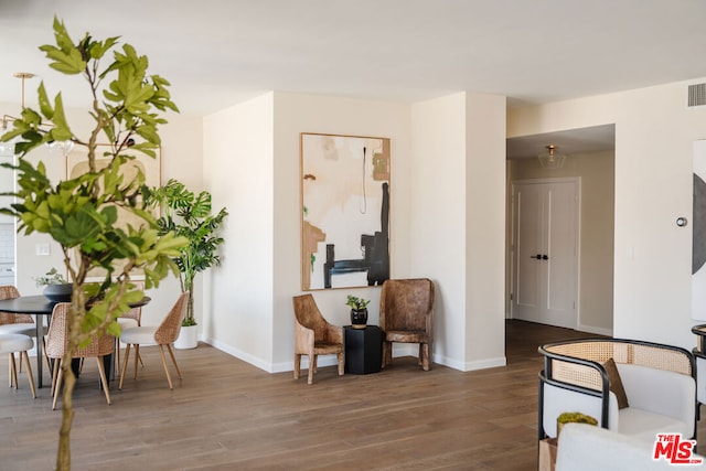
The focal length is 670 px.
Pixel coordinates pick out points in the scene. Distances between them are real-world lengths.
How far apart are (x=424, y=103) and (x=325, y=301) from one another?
228 centimetres

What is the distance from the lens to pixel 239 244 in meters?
7.07

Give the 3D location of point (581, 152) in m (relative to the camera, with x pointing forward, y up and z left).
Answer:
(8.89, 1.10, -3.03)

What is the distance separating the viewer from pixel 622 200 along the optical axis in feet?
20.5

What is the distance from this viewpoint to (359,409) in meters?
5.12

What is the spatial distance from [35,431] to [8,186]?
12.9 ft

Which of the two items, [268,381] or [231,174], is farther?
[231,174]

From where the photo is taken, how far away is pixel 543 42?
449 cm

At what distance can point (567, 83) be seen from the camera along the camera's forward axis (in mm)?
5918

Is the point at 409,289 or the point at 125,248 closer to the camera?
the point at 125,248

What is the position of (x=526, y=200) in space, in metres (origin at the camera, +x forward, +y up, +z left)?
(9.82, 0.52, -2.54)

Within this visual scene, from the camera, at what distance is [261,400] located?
17.7ft

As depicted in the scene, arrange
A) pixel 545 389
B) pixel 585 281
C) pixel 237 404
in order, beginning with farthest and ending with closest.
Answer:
1. pixel 585 281
2. pixel 237 404
3. pixel 545 389

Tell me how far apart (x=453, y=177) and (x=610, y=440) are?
465 cm

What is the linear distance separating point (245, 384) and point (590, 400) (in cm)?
346

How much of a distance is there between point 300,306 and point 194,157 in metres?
2.75

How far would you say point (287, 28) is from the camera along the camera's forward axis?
164 inches

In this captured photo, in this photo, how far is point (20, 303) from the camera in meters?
5.62

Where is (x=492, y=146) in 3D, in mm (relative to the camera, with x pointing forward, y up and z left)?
(6594, 877, -1370)

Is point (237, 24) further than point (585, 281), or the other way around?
point (585, 281)

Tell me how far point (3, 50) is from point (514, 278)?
7414 millimetres

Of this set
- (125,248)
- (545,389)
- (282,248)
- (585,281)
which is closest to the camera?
(125,248)

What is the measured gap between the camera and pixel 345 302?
22.3ft
